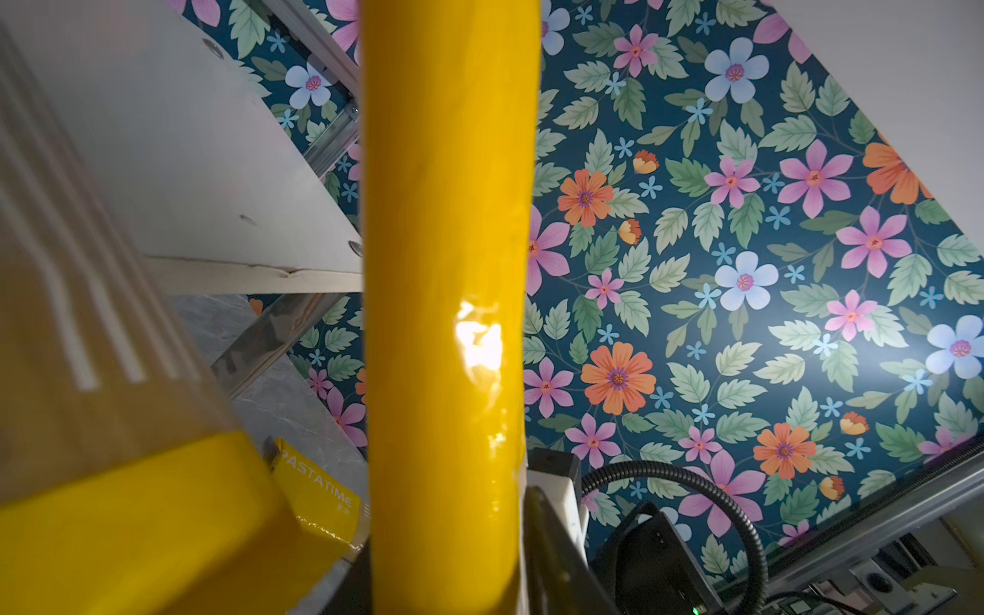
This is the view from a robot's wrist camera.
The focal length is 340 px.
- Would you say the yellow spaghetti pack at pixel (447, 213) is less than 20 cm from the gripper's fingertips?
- yes
